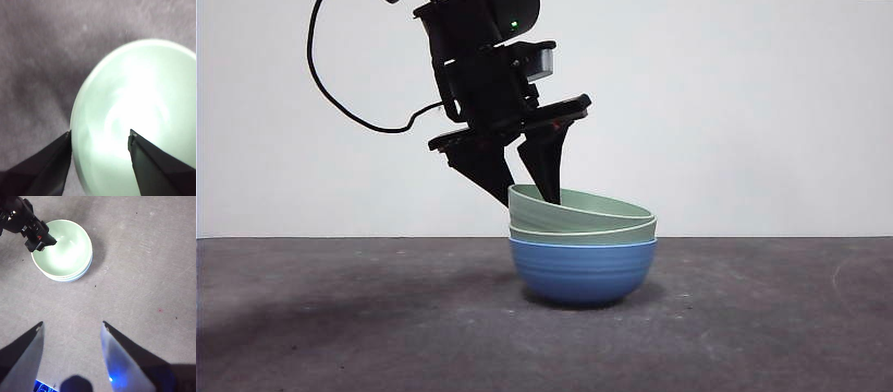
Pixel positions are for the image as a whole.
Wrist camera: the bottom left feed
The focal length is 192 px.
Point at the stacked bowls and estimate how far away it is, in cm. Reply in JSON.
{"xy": [63, 251], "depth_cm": 50.3}
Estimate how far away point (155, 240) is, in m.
0.496
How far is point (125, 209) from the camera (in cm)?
53.8
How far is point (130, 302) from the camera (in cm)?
45.7
